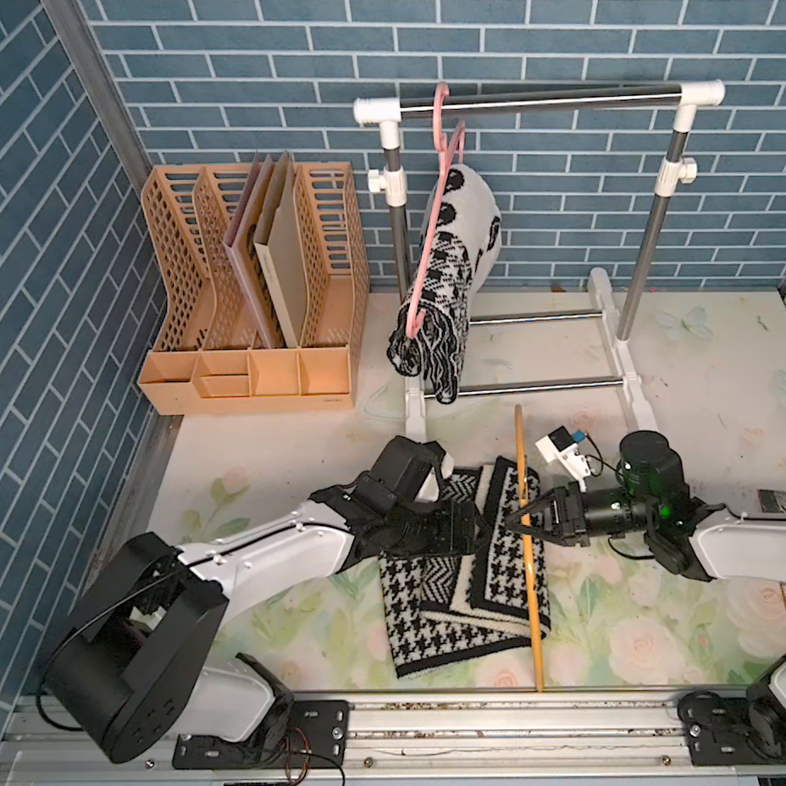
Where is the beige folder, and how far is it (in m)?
(281, 261), 0.898 m
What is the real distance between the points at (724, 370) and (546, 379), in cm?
32.7
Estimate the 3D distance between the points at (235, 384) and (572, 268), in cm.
66.0
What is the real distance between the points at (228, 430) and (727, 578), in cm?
78.2
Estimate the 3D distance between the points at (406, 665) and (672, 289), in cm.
86.7
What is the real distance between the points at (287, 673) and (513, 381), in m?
0.557
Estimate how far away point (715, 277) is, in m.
1.261
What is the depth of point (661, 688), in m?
0.802
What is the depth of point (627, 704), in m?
0.787
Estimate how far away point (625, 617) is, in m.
0.846
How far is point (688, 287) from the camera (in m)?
1.265
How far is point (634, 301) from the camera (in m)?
1.013
